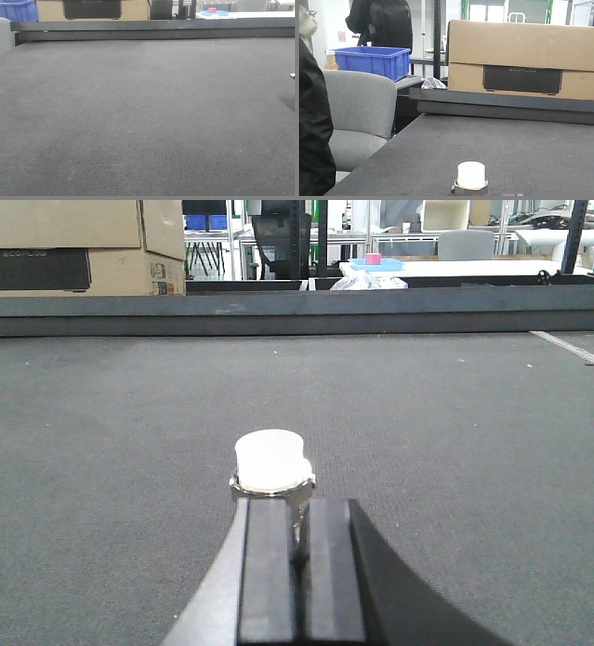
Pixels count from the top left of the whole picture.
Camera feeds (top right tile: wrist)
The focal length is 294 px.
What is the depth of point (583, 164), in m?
0.597
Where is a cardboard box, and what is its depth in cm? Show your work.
Position in the image: (526, 60)
Opposite edges: (522, 95), (526, 23)
Span in the image = √((526 − 522)² + (95 − 23)²) = 72 px
Actual span ≈ 21.1 cm
Distance = focal length × actual span / span in the image = 294 × 21.1 / 72 = 86.2 cm
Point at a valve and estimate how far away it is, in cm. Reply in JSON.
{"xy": [471, 174], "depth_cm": 38.5}
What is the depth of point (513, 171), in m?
0.551
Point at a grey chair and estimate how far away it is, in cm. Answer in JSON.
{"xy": [358, 118], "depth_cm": 102.8}
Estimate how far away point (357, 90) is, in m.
1.012
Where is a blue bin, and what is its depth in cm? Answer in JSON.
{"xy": [370, 60], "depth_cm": 129.8}
